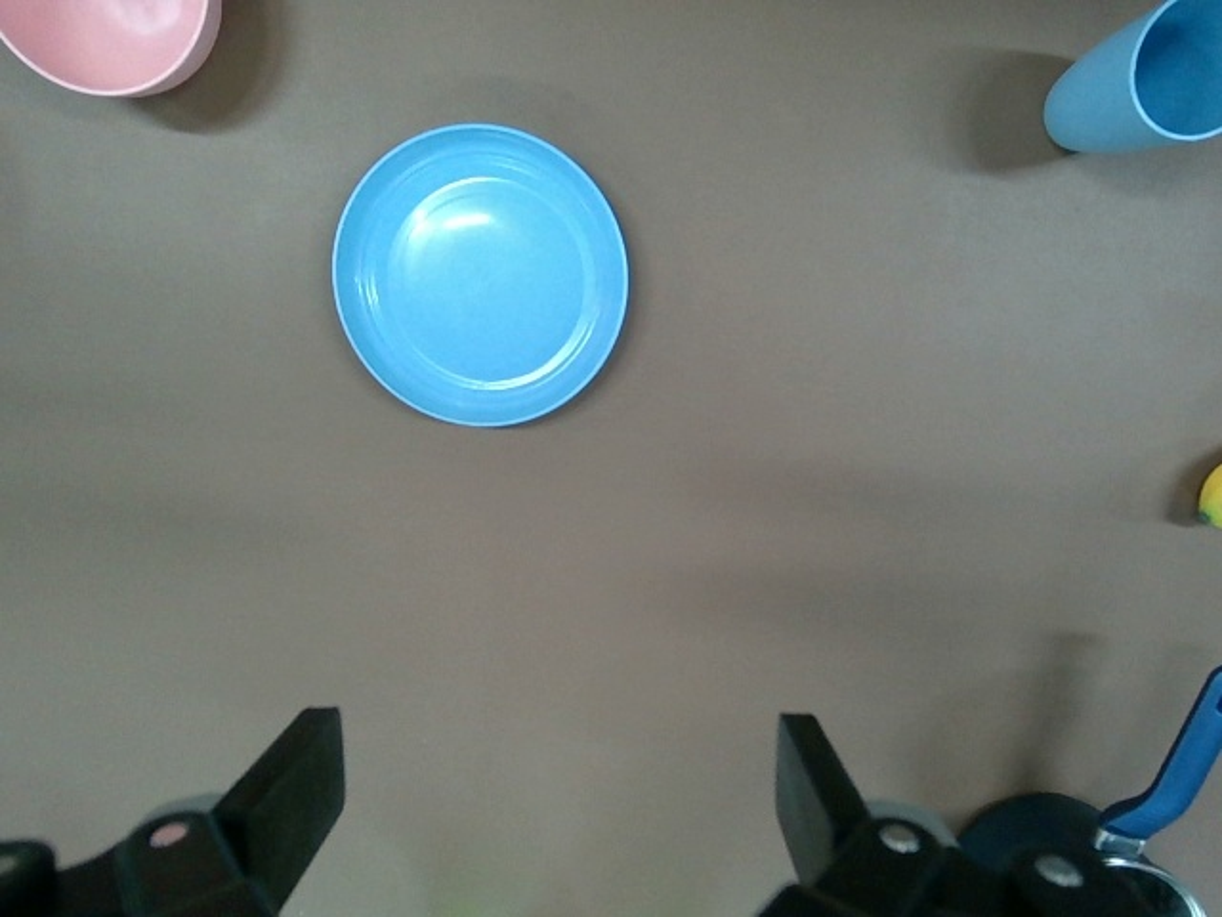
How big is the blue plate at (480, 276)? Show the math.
Real size ≈ 20.0 cm
Edge pixels: (480, 125), (480, 426)
Size in the image = 426 - 125 = 301 px
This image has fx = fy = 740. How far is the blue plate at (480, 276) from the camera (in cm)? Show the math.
Depth = focal length * real size / size in the image = 740 * 20.0 / 301 = 49.2 cm
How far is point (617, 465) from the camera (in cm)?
55.1
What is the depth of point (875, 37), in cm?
48.7
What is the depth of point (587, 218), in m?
0.50
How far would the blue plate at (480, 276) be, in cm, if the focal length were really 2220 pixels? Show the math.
Depth = focal length * real size / size in the image = 2220 * 20.0 / 301 = 147.5 cm
